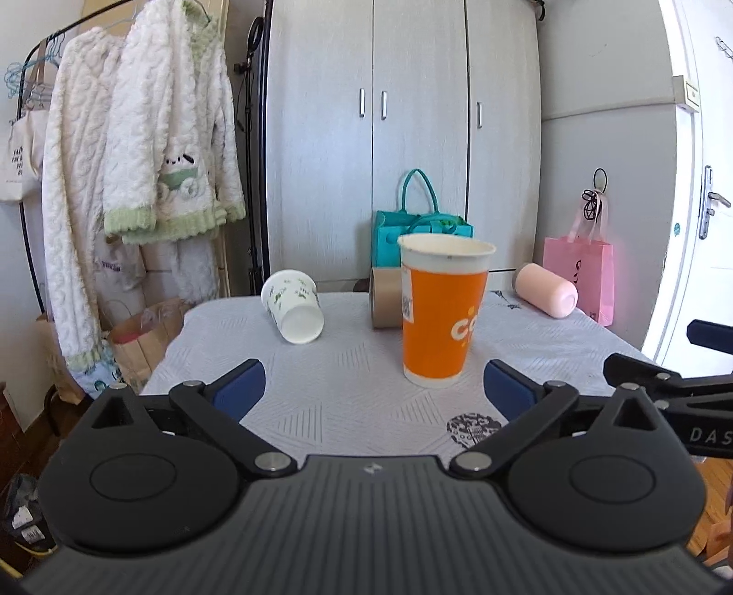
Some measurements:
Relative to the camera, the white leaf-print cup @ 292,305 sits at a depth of 15 in.
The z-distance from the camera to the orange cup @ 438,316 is 11 in.
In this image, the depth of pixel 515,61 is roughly 41 in.
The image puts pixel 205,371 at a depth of 13 in.
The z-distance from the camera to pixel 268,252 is 42 in.
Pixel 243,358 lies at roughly 14 in from the camera.
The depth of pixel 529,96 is 43 in.
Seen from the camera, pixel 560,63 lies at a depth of 38 in.
